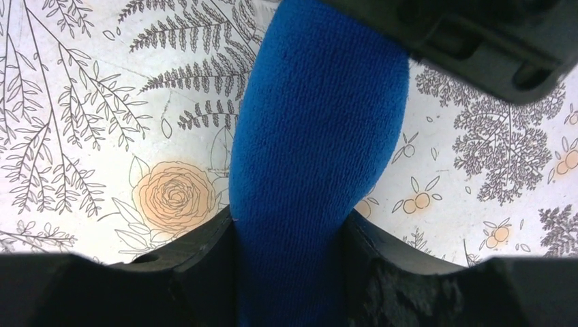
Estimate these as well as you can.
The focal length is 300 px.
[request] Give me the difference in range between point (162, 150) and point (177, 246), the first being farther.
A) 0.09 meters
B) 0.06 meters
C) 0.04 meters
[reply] B) 0.06 meters
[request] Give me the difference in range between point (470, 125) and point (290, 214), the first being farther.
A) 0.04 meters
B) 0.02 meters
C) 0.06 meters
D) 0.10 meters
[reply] C) 0.06 meters
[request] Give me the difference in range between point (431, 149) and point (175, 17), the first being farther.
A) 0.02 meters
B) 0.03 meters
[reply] B) 0.03 meters
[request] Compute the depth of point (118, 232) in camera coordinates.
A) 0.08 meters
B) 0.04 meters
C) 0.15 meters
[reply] C) 0.15 meters
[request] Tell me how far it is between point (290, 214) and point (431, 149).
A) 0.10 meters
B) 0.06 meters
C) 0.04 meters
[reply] A) 0.10 meters
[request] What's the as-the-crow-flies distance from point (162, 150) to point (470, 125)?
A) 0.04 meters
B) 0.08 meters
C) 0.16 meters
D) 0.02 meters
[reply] C) 0.16 meters
